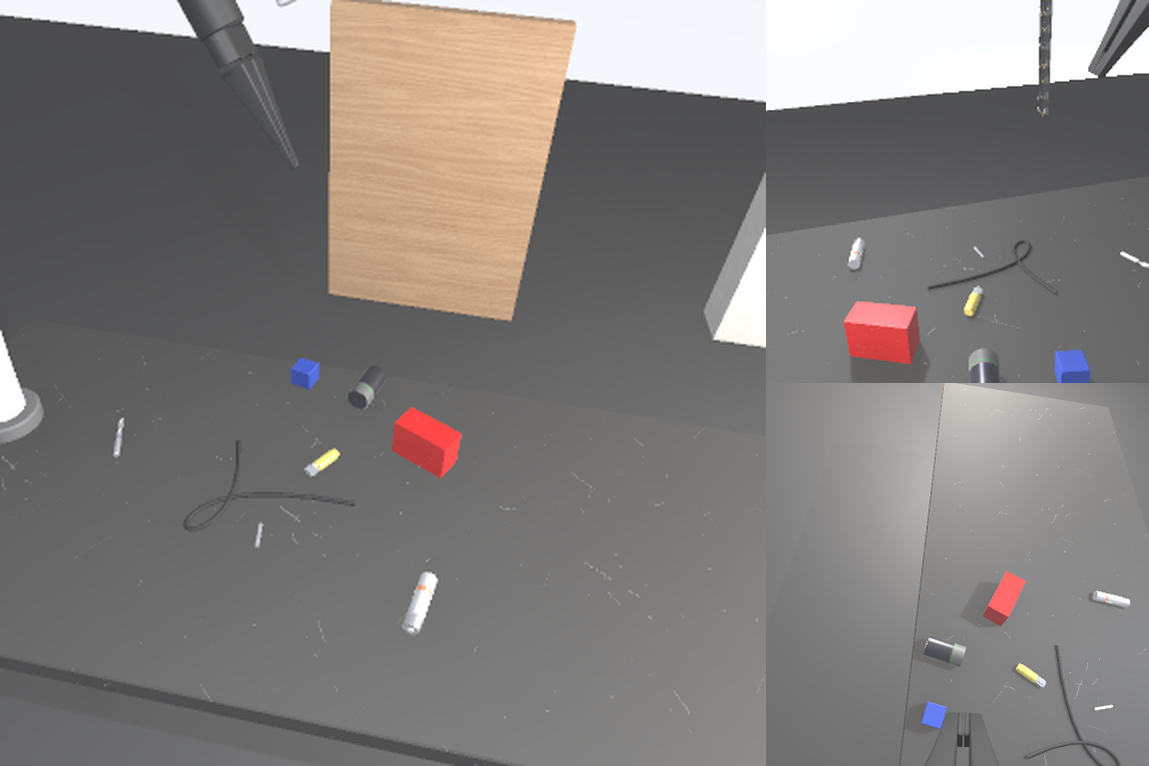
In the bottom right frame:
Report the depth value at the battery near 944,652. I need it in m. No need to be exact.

Maybe 0.44 metres.

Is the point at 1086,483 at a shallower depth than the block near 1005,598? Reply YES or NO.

NO.

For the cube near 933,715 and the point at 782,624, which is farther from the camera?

The point at 782,624, it's more distant.

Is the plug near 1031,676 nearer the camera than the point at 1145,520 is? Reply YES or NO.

YES.

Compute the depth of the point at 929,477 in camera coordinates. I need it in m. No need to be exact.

Its depth is about 1.54 metres.

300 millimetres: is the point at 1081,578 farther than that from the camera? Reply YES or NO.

YES.

